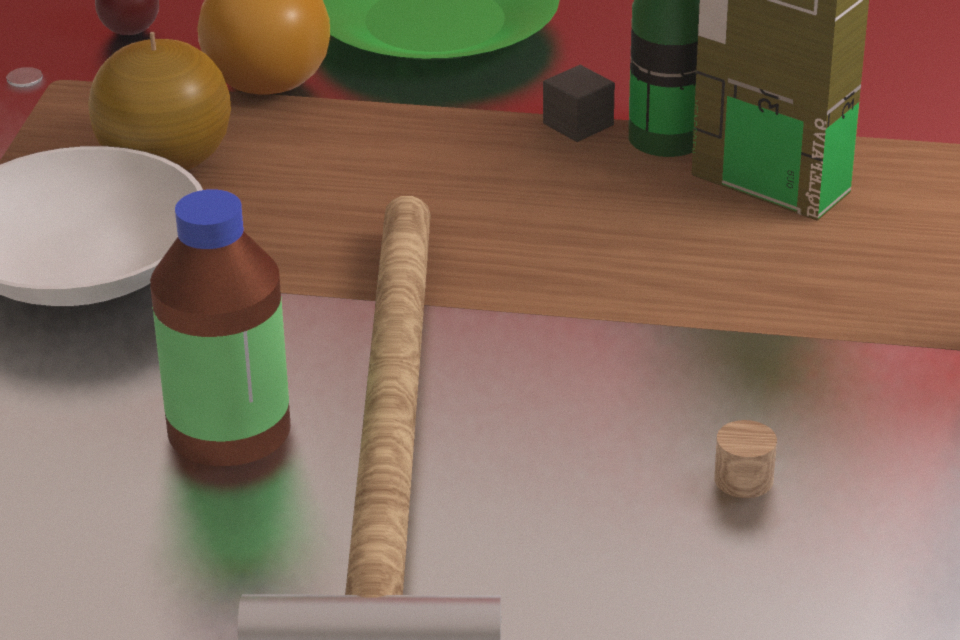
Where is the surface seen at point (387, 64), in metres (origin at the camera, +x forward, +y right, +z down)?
(1.399, -0.057, -0.157)

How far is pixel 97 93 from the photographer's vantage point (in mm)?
1261

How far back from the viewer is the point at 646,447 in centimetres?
108.6

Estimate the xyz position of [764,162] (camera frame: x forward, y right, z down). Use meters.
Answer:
(1.249, 0.156, -0.086)

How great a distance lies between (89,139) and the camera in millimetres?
1328

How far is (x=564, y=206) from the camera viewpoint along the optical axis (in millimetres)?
1262

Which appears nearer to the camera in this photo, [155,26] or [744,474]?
[744,474]

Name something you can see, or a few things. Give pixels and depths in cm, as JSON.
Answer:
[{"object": "bottle", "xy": [220, 336], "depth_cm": 103.5}, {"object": "bowl", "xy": [86, 223], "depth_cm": 124.6}]

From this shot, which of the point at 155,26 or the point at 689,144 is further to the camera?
the point at 155,26

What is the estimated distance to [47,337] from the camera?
116.6 centimetres

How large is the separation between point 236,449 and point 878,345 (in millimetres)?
329

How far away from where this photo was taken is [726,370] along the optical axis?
44.71 inches

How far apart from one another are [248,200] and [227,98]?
59mm

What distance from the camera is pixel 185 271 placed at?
1030 millimetres

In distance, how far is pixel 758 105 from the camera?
1233mm

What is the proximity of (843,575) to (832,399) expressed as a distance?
0.425 feet

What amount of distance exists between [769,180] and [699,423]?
205 mm

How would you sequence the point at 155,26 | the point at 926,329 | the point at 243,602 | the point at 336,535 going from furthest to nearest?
1. the point at 155,26
2. the point at 926,329
3. the point at 336,535
4. the point at 243,602
